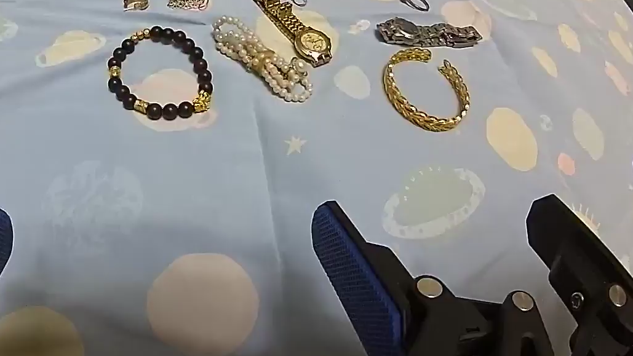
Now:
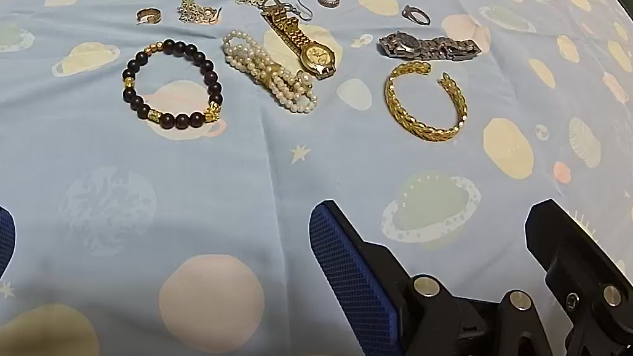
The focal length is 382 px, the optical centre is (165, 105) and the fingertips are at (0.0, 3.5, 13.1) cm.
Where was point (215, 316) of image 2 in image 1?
[206, 319]
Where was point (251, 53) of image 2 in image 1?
[242, 39]
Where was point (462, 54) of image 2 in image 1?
[463, 41]
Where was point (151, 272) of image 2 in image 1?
[138, 273]
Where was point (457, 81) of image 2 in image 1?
[459, 69]
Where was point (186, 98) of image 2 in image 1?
[174, 87]
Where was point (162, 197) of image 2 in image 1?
[149, 192]
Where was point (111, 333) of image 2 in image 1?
[96, 337]
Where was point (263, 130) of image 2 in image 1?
[256, 120]
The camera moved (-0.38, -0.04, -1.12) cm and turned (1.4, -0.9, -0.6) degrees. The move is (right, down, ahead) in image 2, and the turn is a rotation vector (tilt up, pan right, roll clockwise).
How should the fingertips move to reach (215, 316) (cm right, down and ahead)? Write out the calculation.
Match in image 1: (206, 319)
Lens distortion: noticeable, but triangulation still works here
Without the rotation = (206, 319) rotated by (-1.4, 0.9, 0.6) degrees = (210, 332)
Parallax in y = 332 − 316 = 16 px
Pixels from centre = 332 − 105 = 227 px
Depth = (focal length × move down − pixels from centre × move ahead) / parallax = (382 × (-0.04) − 227 × (-1.12)) / 16 = (-15.28 − (-254.24)) / 16 = 238.96 / 16 = 14.9 cm
Right of the camera ≈ 2.2 cm
Down from the camera ≈ 9.3 cm
From the fingertips = (right, down, depth) − fingertips = (2.2, 9.3, 14.9) − (0.0, 3.5, 13.1) = (2.2, 5.8, 1.8) cm
Would closing now pinch that exact spot? no
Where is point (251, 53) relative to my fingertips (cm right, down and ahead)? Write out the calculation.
Match in image 1: (242, 39)
Lens distortion: small
Without the rotation = (242, 39) rotated by (-1.4, 0.9, 0.6) degrees = (249, 49)
Parallax in y = 49 − 53 = -4 px, too small to triangulate
Estimated depth ≈ 22.3 cm
Right of the camera = (x − centre x) × depth / focal length = (251 − 165) × 22.3 / 382 = 5.0 cm
Down from the camera = (y − centre y) × depth / focal length = (53 − 105) × 22.3 / 382 = -3.0 cm
From the fingertips = (right, down, depth) − fingertips = (5.0, -3.0, 22.3) − (0.0, 3.5, 13.1) = (5.0, -6.5, 9.2) cm
Would closing now pinch that exact spot? no
